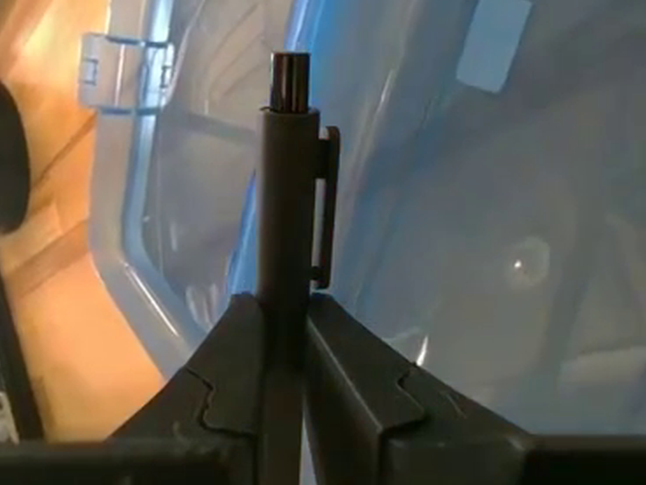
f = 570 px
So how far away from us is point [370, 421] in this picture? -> 6.7 cm.
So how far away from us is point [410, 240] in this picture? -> 19.8 cm.
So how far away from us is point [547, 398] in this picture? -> 17.6 cm.
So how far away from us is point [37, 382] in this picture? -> 45.9 cm.
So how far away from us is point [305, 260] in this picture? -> 9.8 cm.
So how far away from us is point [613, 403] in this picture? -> 16.7 cm.
